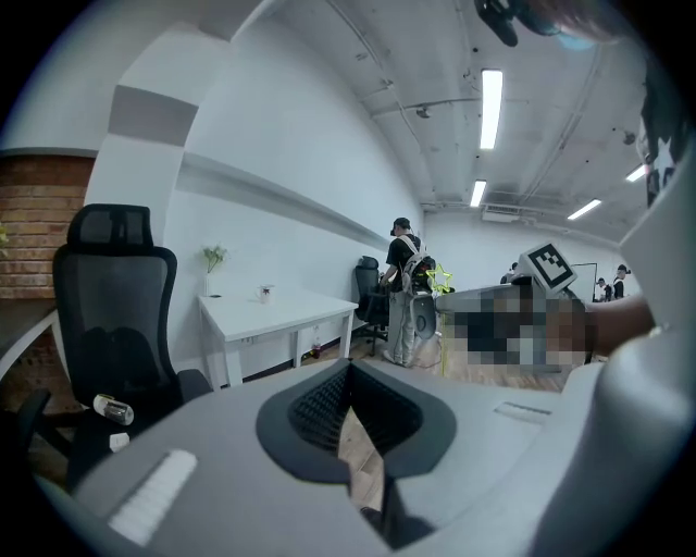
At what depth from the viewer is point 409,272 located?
1545 millimetres

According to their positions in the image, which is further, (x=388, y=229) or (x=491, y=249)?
(x=491, y=249)

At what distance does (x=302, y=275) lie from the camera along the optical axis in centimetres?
141.0

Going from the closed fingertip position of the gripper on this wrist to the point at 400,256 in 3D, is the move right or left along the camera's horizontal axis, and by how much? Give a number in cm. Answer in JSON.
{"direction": "right", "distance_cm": 54.5}

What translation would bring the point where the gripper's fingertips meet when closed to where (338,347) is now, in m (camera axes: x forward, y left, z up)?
(1.793, 0.119, -0.798)

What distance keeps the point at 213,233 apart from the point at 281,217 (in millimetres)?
499

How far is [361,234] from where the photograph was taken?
2146 mm

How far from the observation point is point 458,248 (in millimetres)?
4358

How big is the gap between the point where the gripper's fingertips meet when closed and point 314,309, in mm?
781

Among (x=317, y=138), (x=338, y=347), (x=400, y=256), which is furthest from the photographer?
(x=338, y=347)

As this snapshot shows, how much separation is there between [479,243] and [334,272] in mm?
4724

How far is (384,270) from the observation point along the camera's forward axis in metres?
2.953

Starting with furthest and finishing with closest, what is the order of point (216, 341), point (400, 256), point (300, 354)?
point (400, 256), point (300, 354), point (216, 341)

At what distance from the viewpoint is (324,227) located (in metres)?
1.549

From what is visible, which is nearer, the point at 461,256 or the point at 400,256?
the point at 400,256

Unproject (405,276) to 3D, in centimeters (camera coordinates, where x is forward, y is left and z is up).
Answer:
(156.3, -56.3, 0.9)

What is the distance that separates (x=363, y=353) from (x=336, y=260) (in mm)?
1130

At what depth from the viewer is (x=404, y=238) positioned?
1.662 metres

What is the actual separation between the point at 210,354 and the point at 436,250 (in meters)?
5.483

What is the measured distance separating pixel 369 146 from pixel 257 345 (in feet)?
8.093

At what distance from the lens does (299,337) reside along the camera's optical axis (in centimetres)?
138.6

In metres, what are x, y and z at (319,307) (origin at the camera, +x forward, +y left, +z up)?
(0.908, 0.162, -0.167)

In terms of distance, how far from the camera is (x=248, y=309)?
69.2 cm

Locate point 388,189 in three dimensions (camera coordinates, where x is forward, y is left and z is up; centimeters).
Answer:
(233.0, -63.4, 136.9)

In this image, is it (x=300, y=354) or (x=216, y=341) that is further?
(x=300, y=354)

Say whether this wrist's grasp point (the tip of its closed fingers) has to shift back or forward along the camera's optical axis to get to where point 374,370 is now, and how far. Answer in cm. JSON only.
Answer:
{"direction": "back", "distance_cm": 1.9}

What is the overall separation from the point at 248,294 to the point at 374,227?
5.467ft
